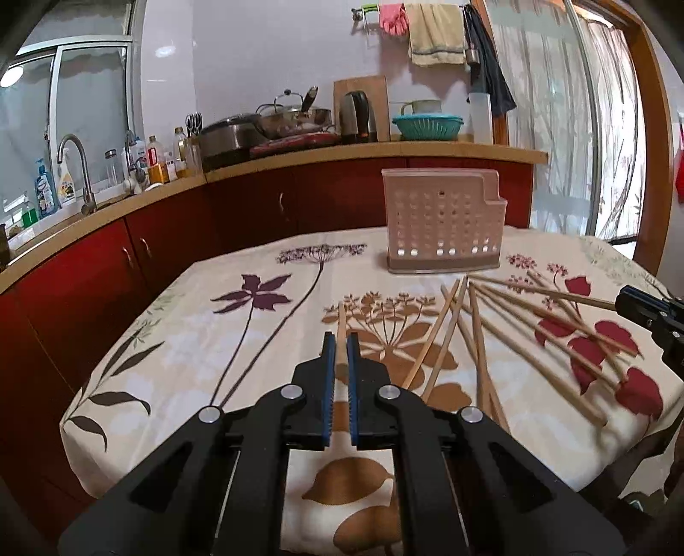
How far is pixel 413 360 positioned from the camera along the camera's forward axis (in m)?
0.232

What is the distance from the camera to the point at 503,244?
17.19 inches

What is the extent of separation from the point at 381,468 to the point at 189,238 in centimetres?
90.7

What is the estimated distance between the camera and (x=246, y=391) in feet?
0.708

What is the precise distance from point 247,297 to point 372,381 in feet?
1.039

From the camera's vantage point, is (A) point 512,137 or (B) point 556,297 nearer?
(B) point 556,297

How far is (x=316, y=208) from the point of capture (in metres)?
0.798

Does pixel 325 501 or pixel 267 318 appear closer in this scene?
pixel 325 501

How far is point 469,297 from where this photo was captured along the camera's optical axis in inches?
12.11

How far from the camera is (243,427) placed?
0.218 feet

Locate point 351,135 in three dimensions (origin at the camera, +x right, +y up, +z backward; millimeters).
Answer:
(40, 541, -913)

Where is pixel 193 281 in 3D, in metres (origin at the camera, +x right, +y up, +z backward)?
(-0.279, -0.010, -0.442)

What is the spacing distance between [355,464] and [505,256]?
0.405 m

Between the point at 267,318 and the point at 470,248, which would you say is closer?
the point at 267,318

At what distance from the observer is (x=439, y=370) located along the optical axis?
8.43 inches

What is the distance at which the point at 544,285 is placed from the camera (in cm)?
29.9

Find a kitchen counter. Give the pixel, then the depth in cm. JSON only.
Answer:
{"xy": [384, 149], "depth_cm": 64.0}

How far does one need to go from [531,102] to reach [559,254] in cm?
128.7
